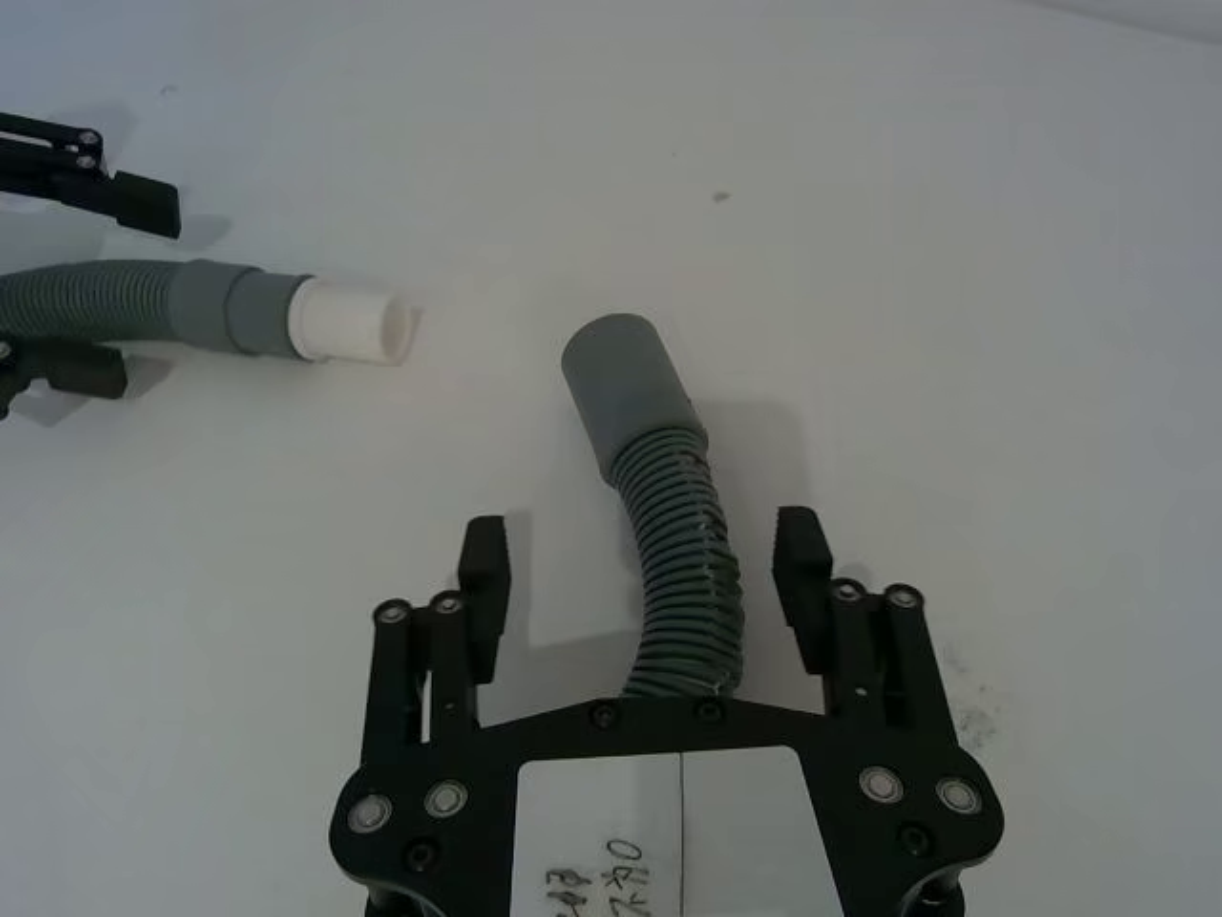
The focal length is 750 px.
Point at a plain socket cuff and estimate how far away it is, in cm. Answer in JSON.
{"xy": [621, 373], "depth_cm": 17.0}
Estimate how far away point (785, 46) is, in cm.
25.5
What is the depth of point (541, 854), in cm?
9.7
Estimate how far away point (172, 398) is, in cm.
21.3
